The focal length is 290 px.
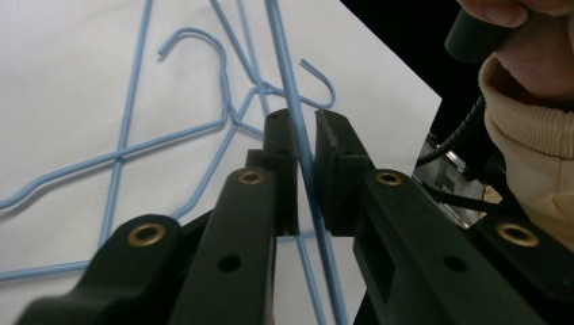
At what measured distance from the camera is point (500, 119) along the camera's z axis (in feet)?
0.590

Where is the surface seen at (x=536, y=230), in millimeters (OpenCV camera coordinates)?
(53, 15, 62)

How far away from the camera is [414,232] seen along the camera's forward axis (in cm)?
5.9

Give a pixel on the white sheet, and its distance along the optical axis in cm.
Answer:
[61,81], 19.9 cm

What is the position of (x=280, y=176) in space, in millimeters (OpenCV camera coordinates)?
(-2, 4, 85)

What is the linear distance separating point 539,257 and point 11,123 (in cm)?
24.7

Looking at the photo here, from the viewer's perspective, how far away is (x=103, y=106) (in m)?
0.205

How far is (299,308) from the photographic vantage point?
210 millimetres

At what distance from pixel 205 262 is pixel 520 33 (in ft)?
0.569

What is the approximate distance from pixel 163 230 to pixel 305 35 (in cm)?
34.4

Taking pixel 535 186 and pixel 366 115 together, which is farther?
pixel 366 115

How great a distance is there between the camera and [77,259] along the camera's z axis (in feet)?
0.530

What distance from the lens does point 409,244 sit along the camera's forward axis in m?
0.056

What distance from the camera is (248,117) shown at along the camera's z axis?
0.263 meters

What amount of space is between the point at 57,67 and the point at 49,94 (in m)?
0.023

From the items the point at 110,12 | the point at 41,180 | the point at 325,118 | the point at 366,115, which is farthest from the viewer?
the point at 366,115

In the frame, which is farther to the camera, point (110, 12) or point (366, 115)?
point (366, 115)

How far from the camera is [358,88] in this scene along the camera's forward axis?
1.183 ft
